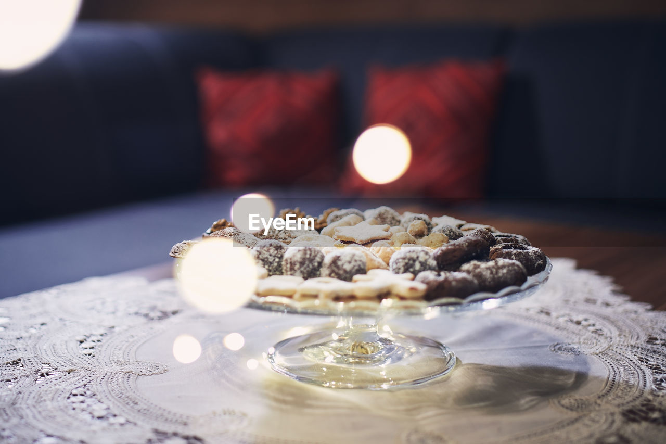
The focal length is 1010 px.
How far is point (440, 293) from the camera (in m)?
0.725
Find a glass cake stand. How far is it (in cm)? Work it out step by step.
Pixel: (373, 343)
Edges: (269, 359), (546, 279)
Span in the image = √((546 − 269)² + (359 − 279)²) = 288 px
Physical span ≈ 23.1 cm
Distance from the camera = focal length × physical span / span in the image = 1010 × 23.1 / 288 = 81.0 cm
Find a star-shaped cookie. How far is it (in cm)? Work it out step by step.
Pixel: (387, 284)
Edges: (351, 280), (427, 287)
Span in the image = √((427 − 351)² + (287 − 280)²) = 76 px
Physical span ≈ 5.4 cm
Distance from the camera = focal length × physical span / span in the image = 1010 × 5.4 / 76 = 71.8 cm
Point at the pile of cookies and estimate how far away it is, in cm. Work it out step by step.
Pixel: (383, 257)
Edges: (173, 252), (546, 260)
Span in the image = √((546 − 173)² + (260 − 252)²) = 373 px
Physical span ≈ 28.1 cm
Distance from the camera = focal length × physical span / span in the image = 1010 × 28.1 / 373 = 76.1 cm
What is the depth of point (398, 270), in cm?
75.4
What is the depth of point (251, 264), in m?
0.765
